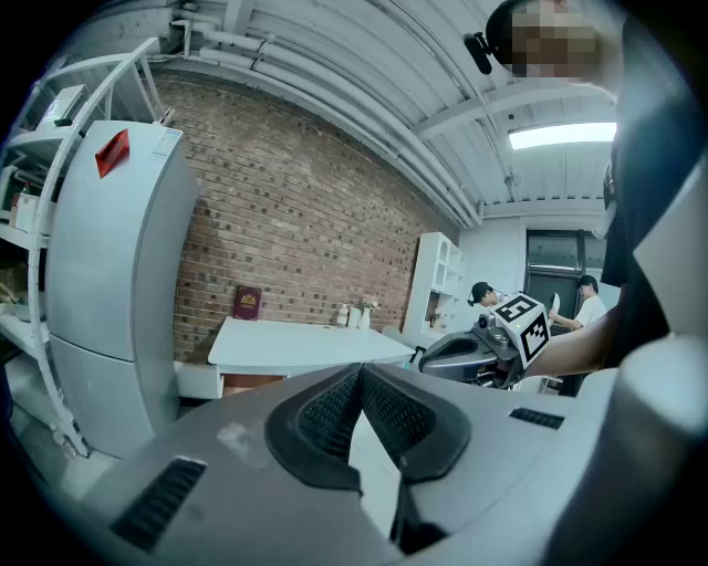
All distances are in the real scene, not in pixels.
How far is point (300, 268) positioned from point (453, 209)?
2.397 meters

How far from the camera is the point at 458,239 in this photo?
9.257 ft

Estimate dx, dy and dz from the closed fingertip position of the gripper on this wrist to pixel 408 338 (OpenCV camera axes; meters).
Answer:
(0.600, 0.609, 1.756)

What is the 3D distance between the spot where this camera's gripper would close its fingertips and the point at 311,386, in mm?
50

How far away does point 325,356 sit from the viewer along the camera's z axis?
811 mm

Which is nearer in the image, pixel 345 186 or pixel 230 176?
pixel 230 176

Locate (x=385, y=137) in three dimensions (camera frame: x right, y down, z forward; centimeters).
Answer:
(26.6, -135.6, 126.3)

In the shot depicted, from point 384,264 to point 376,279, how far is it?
7.09 inches

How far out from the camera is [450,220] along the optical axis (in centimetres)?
259.3

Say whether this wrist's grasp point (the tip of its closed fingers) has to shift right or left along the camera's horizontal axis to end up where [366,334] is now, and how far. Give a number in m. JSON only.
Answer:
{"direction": "right", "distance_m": 0.075}

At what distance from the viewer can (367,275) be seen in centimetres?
161.5

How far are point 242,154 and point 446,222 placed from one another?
2803 millimetres

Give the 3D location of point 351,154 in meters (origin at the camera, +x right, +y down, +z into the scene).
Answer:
(-0.055, -1.221, 1.360)

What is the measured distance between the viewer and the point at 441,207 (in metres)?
2.307

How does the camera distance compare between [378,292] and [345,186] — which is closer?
[345,186]

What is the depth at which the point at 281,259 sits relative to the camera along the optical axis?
44.80 inches

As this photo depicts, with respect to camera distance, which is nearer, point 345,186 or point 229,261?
point 229,261

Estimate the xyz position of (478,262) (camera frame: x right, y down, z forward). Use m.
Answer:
(2.131, -0.353, 2.557)

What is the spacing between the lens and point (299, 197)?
115.2cm

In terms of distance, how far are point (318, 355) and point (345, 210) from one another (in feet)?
3.851

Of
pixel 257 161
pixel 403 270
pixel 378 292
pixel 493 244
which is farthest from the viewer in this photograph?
pixel 493 244

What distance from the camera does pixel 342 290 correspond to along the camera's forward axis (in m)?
1.463

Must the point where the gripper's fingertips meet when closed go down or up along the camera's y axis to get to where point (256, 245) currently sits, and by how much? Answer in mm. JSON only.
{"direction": "up", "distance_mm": 302}

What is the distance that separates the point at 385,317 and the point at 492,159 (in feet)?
7.994

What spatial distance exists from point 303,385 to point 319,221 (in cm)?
134.4

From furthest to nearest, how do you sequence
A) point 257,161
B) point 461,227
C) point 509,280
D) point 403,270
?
1. point 461,227
2. point 509,280
3. point 403,270
4. point 257,161

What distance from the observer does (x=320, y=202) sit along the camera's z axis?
125.5 centimetres
